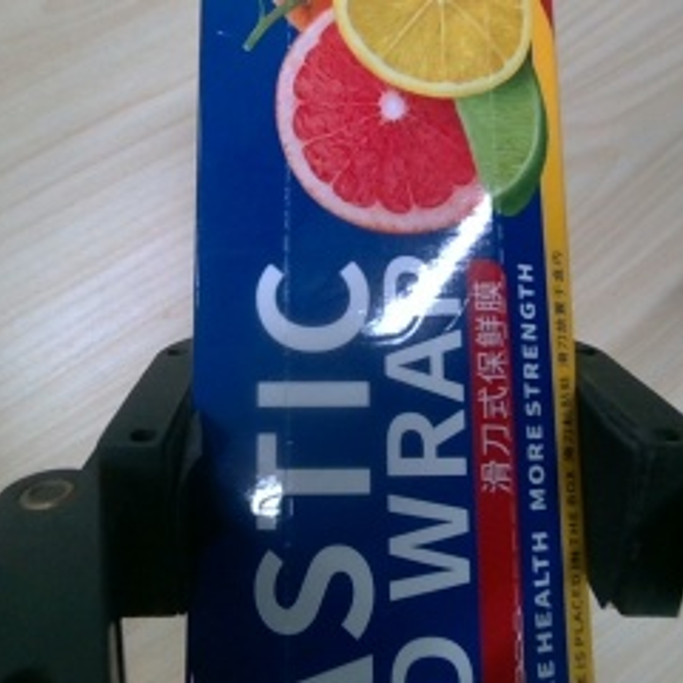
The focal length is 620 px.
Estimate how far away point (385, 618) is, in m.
0.078
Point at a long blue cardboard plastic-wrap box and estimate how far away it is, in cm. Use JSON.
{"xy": [371, 354], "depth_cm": 8.3}
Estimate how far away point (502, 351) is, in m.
0.084
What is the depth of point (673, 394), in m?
0.298
